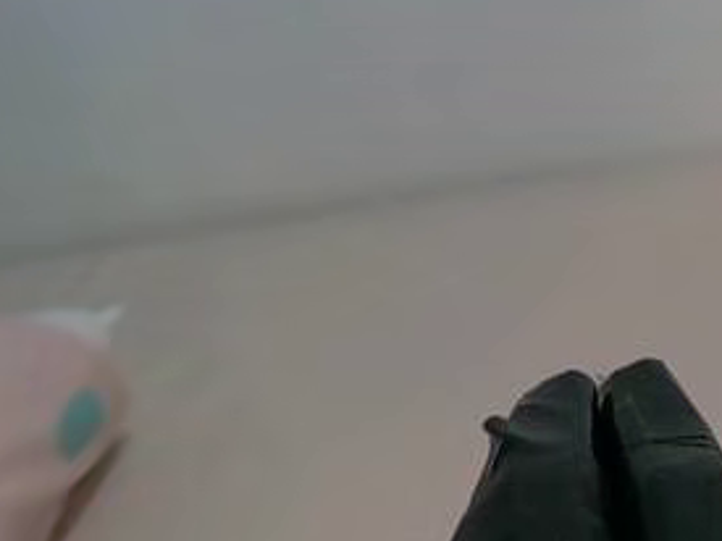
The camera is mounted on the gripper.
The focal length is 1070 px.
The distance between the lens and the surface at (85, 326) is 0.680 m.
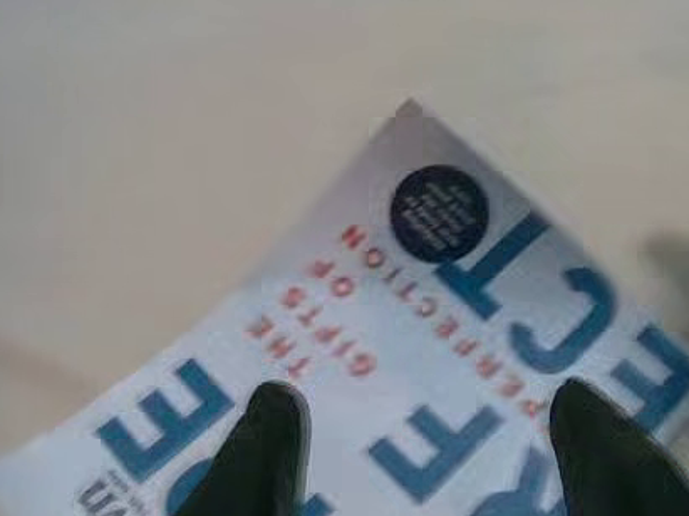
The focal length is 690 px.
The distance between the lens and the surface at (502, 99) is 0.352 m.
